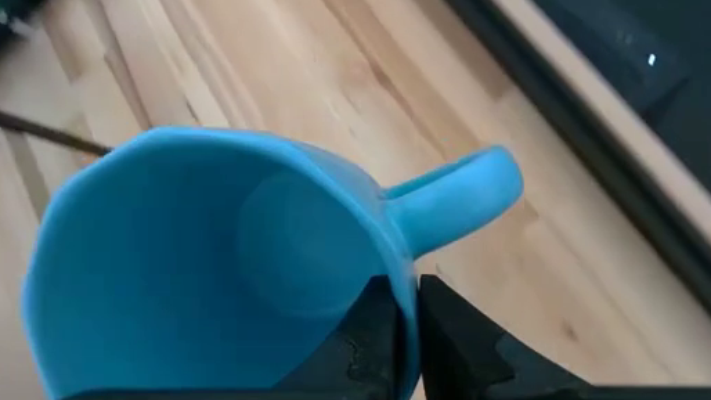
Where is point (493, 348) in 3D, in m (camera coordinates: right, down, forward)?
(0.021, 0.023, 0.068)

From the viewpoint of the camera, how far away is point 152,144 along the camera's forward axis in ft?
0.361

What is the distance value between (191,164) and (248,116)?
237 mm

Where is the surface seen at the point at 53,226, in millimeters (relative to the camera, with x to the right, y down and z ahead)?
(-74, 7, 111)

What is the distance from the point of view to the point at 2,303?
1.329ft

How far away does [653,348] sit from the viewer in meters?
0.249

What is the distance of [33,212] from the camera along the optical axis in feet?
1.361

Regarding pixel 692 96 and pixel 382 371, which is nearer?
pixel 382 371

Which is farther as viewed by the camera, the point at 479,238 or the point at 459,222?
the point at 479,238

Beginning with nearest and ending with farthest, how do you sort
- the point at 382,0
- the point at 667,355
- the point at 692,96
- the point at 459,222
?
the point at 459,222 < the point at 667,355 < the point at 692,96 < the point at 382,0

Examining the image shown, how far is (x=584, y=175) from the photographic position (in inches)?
10.93

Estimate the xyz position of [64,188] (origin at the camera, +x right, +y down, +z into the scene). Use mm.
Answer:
(-71, -3, 111)

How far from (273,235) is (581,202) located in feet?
0.661

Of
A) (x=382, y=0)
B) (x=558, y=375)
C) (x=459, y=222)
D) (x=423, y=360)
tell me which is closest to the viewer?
(x=558, y=375)

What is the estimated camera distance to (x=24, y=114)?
0.444 m

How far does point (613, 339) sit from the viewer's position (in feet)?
0.835

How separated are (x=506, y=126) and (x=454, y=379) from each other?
254 mm

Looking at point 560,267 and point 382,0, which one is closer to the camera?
point 560,267

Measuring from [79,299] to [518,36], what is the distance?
0.931ft

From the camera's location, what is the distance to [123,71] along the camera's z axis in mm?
414

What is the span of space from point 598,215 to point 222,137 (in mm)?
247

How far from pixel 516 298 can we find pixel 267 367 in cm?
17.8

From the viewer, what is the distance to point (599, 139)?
0.274 meters
